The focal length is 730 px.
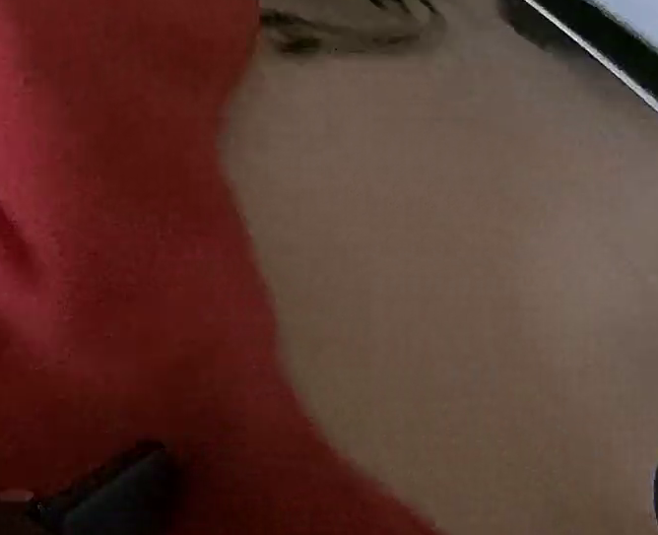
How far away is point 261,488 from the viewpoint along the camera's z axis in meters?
0.133

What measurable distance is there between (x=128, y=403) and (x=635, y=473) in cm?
11.4

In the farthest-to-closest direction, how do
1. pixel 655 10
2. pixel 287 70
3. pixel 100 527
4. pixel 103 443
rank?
1. pixel 287 70
2. pixel 655 10
3. pixel 103 443
4. pixel 100 527

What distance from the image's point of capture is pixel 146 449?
0.399 feet

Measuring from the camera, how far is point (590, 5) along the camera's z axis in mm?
290

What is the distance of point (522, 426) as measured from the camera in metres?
0.167

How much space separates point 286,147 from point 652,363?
0.143 meters

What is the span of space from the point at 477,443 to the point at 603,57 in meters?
0.190

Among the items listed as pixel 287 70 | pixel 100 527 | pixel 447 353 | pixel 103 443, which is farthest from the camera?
pixel 287 70

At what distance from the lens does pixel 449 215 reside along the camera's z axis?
0.229 meters

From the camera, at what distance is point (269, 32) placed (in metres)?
0.325

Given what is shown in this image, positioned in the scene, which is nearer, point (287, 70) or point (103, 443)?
point (103, 443)

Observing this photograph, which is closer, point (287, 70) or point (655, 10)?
point (655, 10)

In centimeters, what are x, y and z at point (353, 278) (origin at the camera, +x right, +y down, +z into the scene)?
(0.7, 0.3, 20.5)

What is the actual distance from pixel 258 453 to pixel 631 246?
0.143 m

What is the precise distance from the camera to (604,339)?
0.188 m

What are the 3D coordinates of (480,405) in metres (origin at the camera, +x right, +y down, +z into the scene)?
(0.036, 0.033, 0.172)

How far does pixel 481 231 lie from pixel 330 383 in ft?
0.251

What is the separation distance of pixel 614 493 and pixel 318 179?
0.138 m

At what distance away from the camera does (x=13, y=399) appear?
14.3 centimetres

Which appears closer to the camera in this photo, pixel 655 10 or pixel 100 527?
pixel 100 527

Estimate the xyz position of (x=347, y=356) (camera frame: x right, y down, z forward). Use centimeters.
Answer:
(0.4, 2.2, 18.3)

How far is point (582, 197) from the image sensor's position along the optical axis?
0.783 feet
